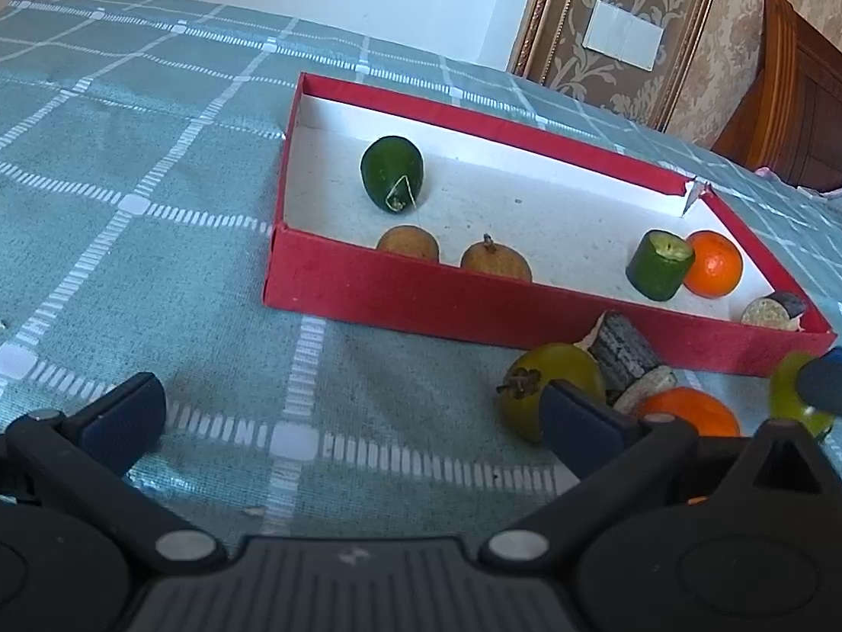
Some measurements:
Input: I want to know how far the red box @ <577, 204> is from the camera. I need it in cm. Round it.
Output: roughly 35 cm
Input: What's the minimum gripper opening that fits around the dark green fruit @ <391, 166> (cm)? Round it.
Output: roughly 3 cm
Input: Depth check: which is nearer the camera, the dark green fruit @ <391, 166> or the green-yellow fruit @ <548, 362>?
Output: the green-yellow fruit
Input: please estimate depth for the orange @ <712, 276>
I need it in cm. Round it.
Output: roughly 28 cm
